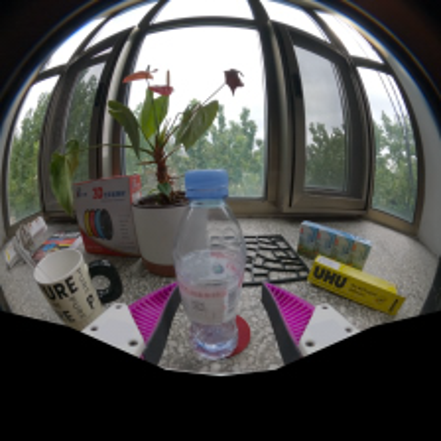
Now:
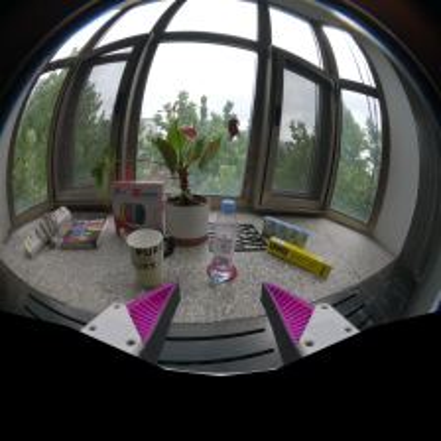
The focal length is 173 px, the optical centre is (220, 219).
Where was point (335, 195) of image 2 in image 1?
[376, 192]
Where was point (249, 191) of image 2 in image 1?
[274, 191]
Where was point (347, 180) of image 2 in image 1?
[386, 173]
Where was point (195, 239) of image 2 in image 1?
hidden
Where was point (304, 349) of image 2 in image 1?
on the gripper
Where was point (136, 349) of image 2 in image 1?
on the gripper
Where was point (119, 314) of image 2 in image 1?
on the gripper
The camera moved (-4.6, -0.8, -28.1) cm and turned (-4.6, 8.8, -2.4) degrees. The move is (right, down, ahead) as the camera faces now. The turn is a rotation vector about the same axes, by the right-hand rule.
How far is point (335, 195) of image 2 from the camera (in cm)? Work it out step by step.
Match in image 1: (376, 192)
Lens distortion: too large to triangulate
Depth ≈ 109.7 cm
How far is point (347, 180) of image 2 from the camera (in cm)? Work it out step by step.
Match in image 1: (386, 173)
Lens distortion: too large to triangulate
Depth ≈ 99.3 cm
